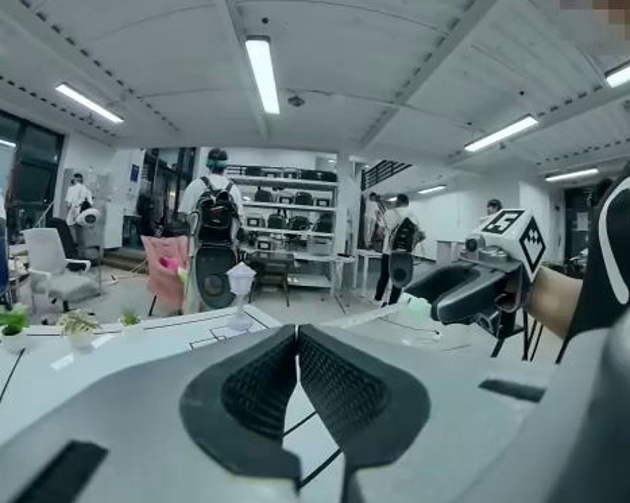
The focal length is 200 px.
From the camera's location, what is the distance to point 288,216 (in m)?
3.678

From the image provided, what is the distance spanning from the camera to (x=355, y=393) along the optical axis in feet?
0.238

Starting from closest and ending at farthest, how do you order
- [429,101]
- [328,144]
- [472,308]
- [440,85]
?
1. [472,308]
2. [440,85]
3. [429,101]
4. [328,144]

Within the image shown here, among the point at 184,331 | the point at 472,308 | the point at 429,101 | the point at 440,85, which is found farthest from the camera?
the point at 429,101

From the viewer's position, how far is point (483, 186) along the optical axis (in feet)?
13.030

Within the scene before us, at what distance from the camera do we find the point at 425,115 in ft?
8.160

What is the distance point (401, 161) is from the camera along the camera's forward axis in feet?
12.613

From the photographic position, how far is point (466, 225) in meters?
4.510

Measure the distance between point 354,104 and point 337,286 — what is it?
296.9 centimetres

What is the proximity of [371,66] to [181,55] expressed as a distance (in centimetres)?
215.1

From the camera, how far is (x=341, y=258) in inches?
123.50

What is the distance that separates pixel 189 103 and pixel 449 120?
4.040 metres

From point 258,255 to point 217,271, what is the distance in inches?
78.51

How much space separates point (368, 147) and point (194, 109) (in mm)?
3204

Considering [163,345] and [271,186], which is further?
[271,186]

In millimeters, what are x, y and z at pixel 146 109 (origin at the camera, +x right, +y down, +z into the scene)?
(-2780, -2301, 2221)

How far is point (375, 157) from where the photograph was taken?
3.790 m

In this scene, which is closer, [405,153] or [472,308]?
[472,308]

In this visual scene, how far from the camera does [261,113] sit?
2591mm

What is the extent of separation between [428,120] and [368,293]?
3076 millimetres

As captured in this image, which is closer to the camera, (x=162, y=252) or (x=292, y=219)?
(x=162, y=252)

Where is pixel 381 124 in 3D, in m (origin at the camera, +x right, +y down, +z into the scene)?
(1.093, -1.977, 2.818)

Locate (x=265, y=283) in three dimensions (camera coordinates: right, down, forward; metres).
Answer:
(-0.831, 0.557, 3.370)
